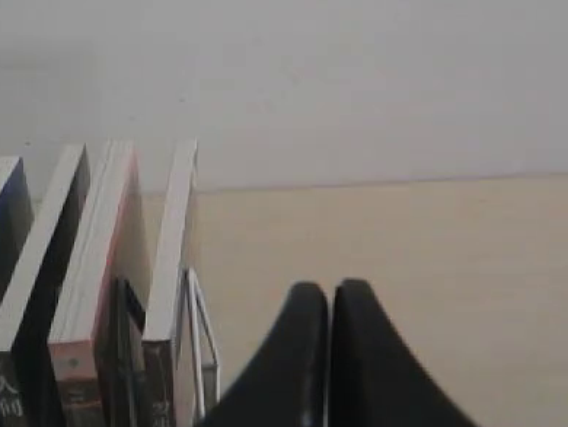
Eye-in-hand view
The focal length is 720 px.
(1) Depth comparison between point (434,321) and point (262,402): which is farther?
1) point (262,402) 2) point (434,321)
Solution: 2
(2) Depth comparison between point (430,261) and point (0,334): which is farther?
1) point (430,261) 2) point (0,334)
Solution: 1
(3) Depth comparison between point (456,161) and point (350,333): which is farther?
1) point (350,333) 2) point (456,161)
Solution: 2
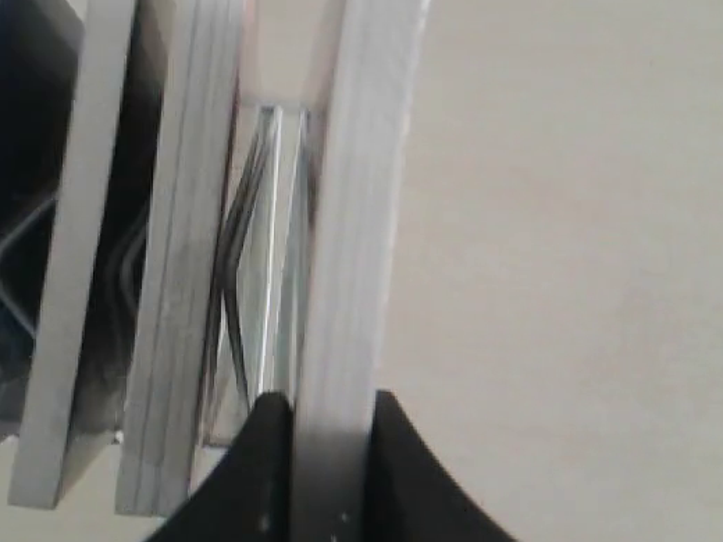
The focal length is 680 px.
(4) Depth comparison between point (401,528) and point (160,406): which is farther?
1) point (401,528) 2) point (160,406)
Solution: 2
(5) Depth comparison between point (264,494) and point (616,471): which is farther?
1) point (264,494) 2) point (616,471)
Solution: 2
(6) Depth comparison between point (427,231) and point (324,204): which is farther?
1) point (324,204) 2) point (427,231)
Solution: 2
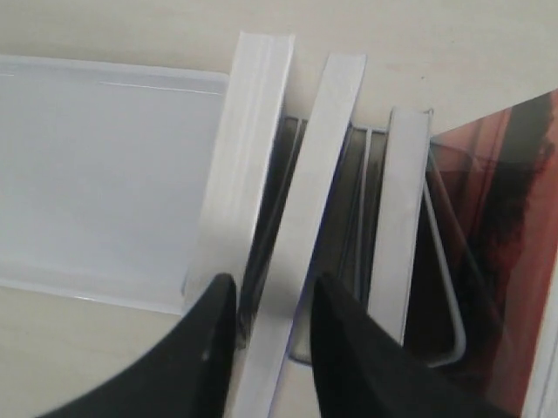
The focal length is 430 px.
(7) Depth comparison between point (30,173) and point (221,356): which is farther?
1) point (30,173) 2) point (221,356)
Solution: 1
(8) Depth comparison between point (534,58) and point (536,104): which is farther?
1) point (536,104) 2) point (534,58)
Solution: 2
